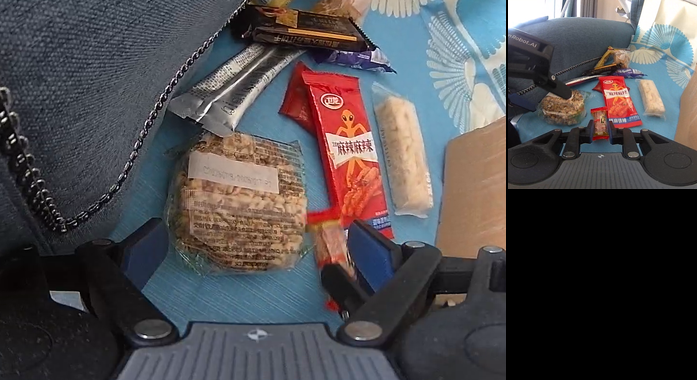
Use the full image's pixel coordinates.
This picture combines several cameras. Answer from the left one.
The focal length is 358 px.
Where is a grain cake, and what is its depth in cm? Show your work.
Position in the image: (236, 202)
Edge pixels: (236, 271), (238, 131)
Size in the image = √((238 - 236)² + (271 - 131)²) = 140 px
Physical size ≈ 7.8 cm
Depth = focal length · physical size / size in the image = 358 · 7.8 / 140 = 19.9 cm
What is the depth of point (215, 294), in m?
0.184
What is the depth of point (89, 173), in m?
0.101
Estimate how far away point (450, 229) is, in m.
0.327
